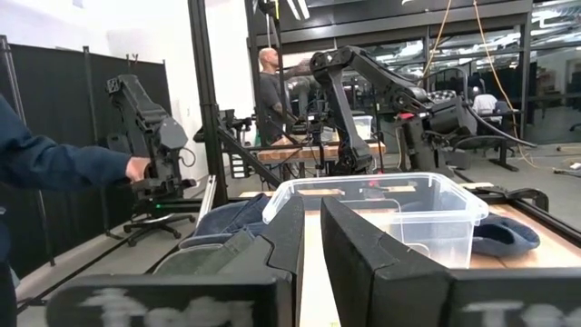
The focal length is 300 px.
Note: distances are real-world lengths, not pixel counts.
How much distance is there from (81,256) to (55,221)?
1.201 ft

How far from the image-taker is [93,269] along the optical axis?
88.78 inches

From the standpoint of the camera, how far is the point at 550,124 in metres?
3.974

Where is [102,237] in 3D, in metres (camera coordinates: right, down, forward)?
(-1.789, 0.712, 2.788)

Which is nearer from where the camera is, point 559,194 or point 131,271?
point 131,271

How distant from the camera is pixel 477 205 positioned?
1.060 feet

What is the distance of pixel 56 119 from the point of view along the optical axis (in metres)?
2.320

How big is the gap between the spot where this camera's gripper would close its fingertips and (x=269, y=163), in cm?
170.9

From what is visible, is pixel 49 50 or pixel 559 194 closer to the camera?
pixel 49 50

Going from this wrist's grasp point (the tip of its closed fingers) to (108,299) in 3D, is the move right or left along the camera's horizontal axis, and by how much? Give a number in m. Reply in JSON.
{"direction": "left", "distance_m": 0.032}

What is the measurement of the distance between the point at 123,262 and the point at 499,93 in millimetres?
4773

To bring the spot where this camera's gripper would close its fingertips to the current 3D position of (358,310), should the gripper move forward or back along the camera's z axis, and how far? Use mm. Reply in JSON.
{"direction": "back", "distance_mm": 39}

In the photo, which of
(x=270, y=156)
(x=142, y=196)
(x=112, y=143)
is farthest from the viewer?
(x=112, y=143)

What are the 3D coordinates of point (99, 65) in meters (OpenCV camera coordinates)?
(-1.670, -0.852, 2.563)

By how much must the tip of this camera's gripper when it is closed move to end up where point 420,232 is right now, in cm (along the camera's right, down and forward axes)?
(13.0, 5.7, 20.5)

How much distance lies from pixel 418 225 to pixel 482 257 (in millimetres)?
259

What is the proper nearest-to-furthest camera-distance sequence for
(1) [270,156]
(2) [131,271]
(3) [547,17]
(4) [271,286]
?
(4) [271,286]
(1) [270,156]
(2) [131,271]
(3) [547,17]

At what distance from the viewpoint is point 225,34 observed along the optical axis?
3.705m

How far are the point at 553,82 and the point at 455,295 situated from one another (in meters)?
5.318

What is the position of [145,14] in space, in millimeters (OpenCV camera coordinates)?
(-1578, -1622, 3203)

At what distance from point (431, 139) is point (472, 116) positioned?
8.3 cm

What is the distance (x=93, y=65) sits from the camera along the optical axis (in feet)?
8.251

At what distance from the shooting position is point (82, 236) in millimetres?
2582

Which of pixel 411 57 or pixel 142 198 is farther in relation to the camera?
pixel 411 57

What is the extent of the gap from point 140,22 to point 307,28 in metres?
1.992

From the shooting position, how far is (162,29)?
10.986 ft

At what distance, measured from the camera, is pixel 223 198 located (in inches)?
32.52
